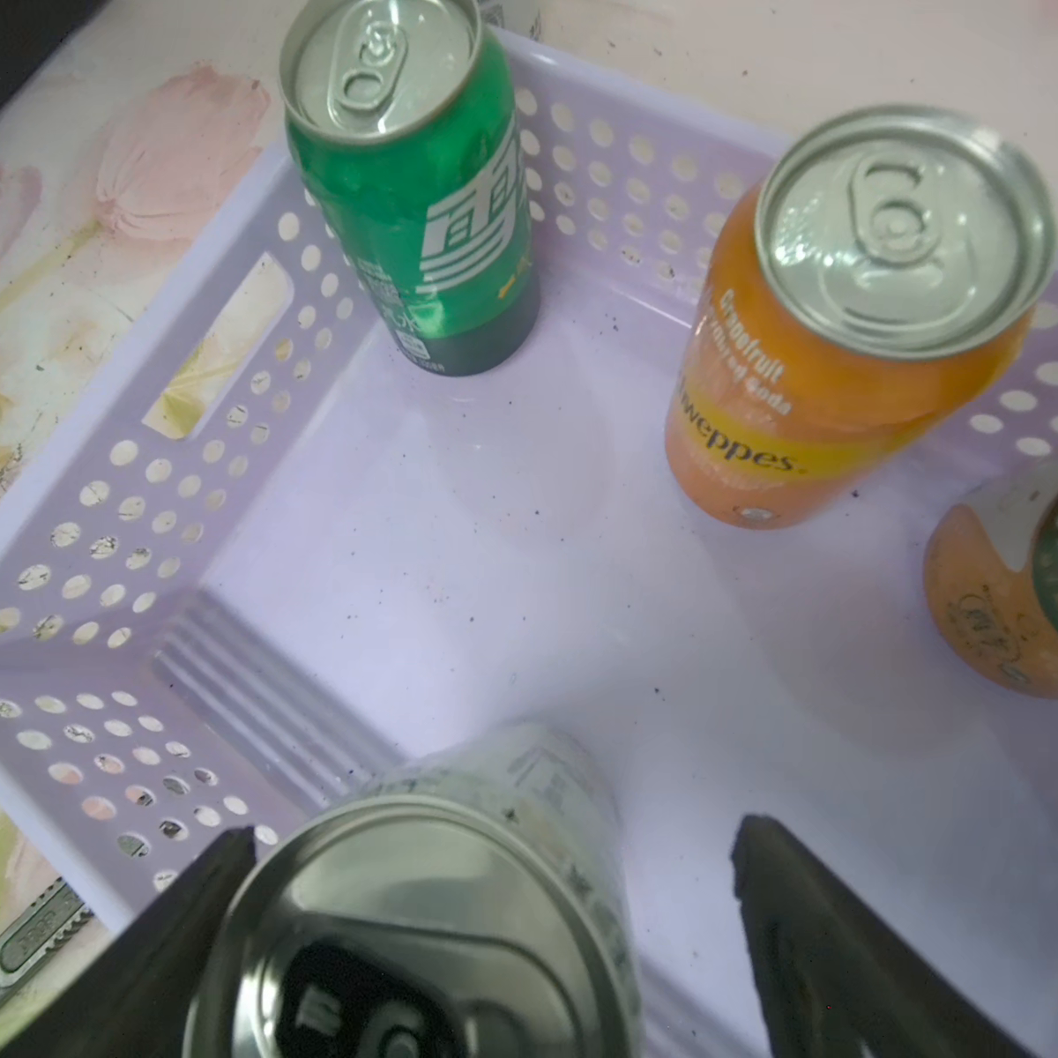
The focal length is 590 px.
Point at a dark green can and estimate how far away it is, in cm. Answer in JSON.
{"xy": [392, 71], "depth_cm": 15.1}
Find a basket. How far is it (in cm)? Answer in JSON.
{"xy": [240, 611], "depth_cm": 24.4}
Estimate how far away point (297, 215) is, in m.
0.20
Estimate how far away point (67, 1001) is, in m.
0.06
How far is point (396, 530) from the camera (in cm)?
24.1
